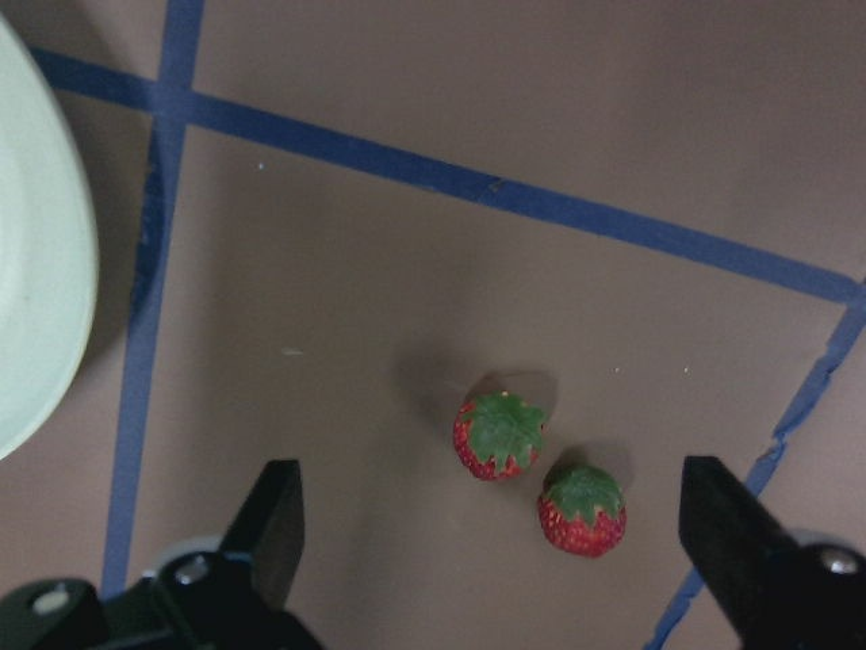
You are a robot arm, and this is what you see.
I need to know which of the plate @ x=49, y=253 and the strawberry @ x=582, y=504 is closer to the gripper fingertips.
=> The closer one is the strawberry.
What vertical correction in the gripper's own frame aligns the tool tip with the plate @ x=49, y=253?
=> For the arm to point straight at the plate @ x=49, y=253, its up/down shift in the gripper's frame is 52 mm up.
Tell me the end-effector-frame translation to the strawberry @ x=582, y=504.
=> Go 36 mm to the right, 38 mm down and 59 mm forward.
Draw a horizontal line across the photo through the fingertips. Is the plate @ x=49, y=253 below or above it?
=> The plate @ x=49, y=253 appears above the fingertips in the photo.
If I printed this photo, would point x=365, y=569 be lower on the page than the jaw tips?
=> Yes.
